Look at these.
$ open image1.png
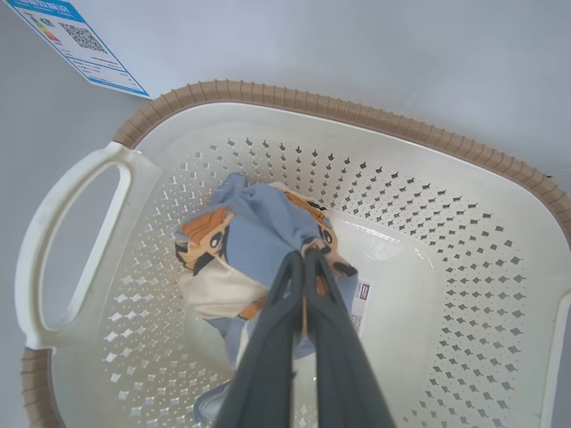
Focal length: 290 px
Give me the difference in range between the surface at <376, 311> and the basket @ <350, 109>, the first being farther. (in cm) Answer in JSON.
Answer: {"result_cm": 10.2}
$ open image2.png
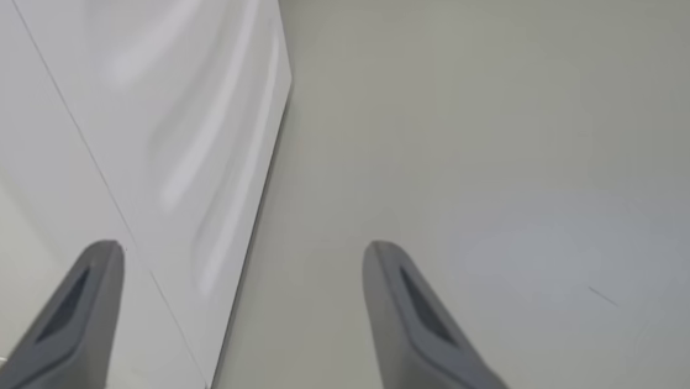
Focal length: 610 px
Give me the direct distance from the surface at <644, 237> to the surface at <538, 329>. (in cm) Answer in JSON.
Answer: {"result_cm": 11.8}
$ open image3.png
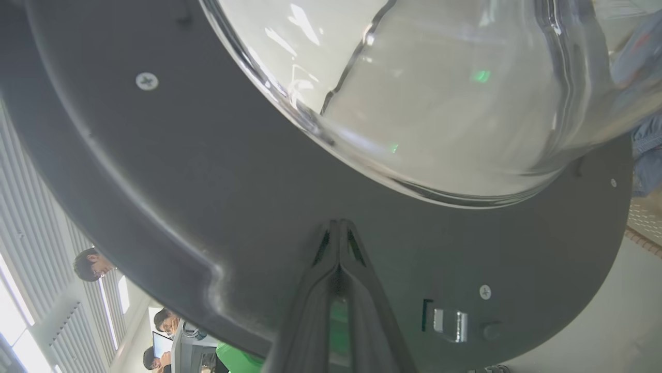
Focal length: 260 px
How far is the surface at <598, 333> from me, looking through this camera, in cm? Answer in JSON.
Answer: {"result_cm": 37.4}
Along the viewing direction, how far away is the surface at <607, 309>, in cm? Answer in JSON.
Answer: {"result_cm": 37.1}
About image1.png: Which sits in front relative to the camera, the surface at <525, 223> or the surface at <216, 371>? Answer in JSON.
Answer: {"result": "surface at <525, 223>"}
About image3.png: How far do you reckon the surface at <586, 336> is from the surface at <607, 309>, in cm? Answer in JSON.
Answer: {"result_cm": 5.7}
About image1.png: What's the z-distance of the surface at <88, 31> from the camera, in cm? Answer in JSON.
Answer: {"result_cm": 20.6}
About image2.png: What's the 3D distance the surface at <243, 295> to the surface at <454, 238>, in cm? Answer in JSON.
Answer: {"result_cm": 17.9}
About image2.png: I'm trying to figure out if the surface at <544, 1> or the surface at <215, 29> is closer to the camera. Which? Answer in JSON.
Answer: {"result": "surface at <215, 29>"}
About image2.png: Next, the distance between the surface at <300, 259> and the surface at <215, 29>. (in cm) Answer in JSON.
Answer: {"result_cm": 21.0}
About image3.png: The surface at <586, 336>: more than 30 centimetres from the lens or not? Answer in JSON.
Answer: {"result": true}
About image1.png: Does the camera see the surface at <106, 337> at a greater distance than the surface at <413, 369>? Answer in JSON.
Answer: {"result": false}
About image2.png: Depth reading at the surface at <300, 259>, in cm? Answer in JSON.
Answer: {"result_cm": 52.9}
